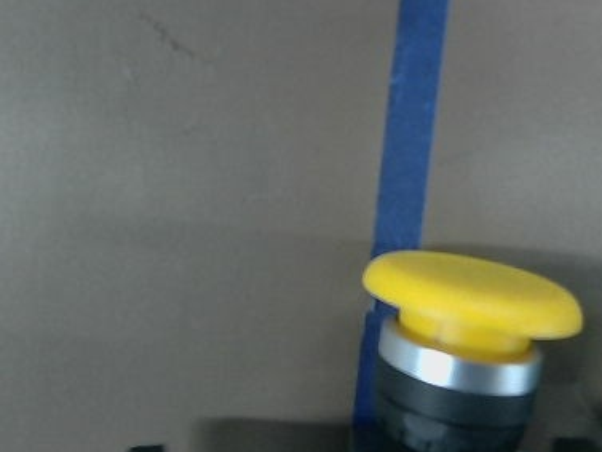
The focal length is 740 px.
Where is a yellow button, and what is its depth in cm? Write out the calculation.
Position in the image: (465, 305)
Opposite edges: (365, 284), (578, 331)
Size in pixels = √((578 - 365)² + (331 - 284)²) = 218 px
Real size ≈ 3.8 cm
Distance from the camera = focal length × real size / size in pixels = 740 × 3.8 / 218 = 12.9 cm
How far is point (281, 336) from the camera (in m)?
0.158
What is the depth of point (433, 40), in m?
0.155
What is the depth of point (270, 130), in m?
0.155
